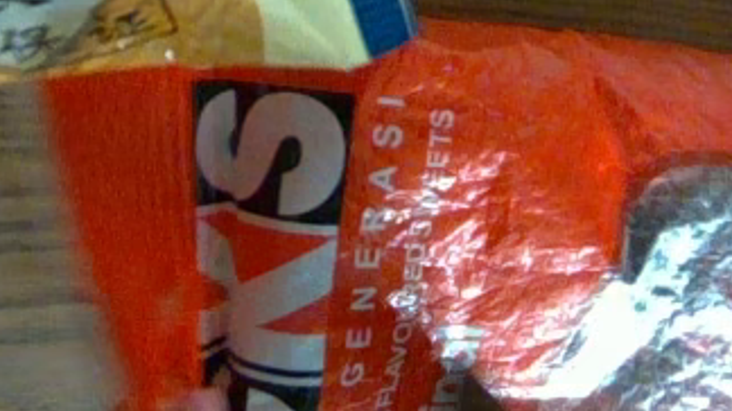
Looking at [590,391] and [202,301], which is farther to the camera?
[590,391]

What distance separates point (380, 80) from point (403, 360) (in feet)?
0.116

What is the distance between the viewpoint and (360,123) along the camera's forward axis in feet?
0.273

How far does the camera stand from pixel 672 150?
0.345 feet

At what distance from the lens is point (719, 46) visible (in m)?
0.139

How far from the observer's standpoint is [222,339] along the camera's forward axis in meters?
0.088

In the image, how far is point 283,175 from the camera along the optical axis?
0.083 metres

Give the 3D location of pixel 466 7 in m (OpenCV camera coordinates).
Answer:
(0.015, -0.030, 0.111)

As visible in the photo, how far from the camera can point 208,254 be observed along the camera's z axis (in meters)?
0.085

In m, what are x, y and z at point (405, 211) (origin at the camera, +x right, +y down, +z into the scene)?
(0.005, 0.001, 0.088)

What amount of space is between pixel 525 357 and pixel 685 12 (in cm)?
7.1

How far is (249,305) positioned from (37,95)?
3.8 centimetres

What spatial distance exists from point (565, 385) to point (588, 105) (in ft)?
0.130

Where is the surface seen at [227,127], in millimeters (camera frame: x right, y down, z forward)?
(-16, -9, 82)

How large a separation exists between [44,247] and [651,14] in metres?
0.106

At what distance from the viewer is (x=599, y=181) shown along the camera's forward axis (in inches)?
3.94

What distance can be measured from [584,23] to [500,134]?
42 millimetres

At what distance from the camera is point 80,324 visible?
4.16 inches

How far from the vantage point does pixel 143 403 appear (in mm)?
81

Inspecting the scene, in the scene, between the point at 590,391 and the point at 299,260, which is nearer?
the point at 299,260

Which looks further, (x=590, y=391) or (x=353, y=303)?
(x=590, y=391)
